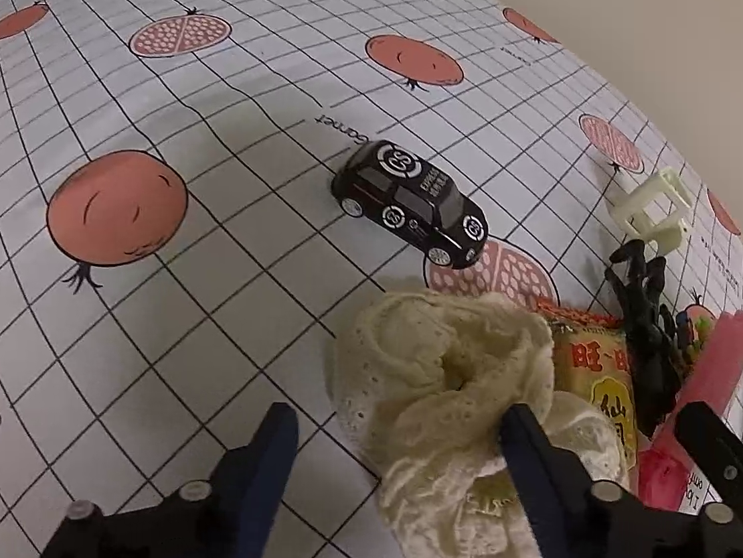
Swinging the camera left or right would put the snack packet at x=596, y=375 closer to the centre of view. Which is it?
=> Right
In this photo, which edge of the black toy car faces toward the snack packet at x=596, y=375: left or right?
=> Right
